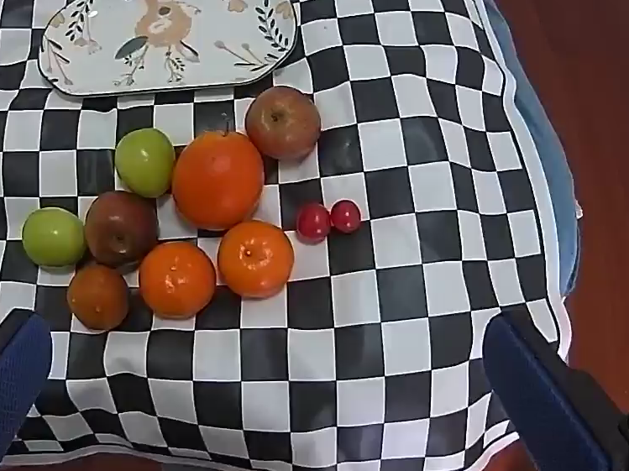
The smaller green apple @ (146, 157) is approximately 5cm in width.
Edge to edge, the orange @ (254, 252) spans 6cm.
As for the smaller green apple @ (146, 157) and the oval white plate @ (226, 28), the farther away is the oval white plate.
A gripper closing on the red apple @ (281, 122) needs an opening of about 6cm.
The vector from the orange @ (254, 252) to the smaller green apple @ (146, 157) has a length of 12cm.
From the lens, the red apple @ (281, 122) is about 43cm away.
